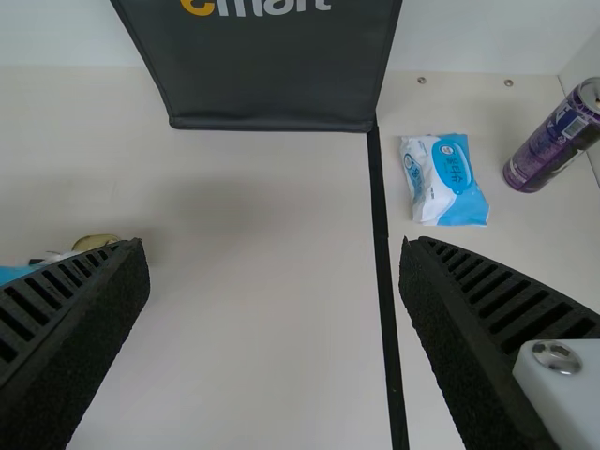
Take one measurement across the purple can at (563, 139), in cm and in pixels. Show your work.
True span ~ 5.3 cm
Endpoints: (543, 121), (579, 154)
Apparent span = sqrt((579 - 543)**2 + (154 - 121)**2) = 49 px
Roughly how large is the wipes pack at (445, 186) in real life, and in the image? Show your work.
True span ~ 11.9 cm
Endpoints: (435, 136), (453, 225)
Apparent span = sqrt((453 - 435)**2 + (225 - 136)**2) = 91 px
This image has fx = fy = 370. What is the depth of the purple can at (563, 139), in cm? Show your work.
Distance = focal length * true span / apparent span = 370 * 5.3 / 49 = 40.0 cm
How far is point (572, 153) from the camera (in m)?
0.415
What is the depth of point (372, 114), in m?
0.522
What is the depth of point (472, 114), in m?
0.560
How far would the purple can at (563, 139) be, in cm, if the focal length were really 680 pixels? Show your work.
Distance = focal length * true span / apparent span = 680 * 5.3 / 49 = 73.6 cm
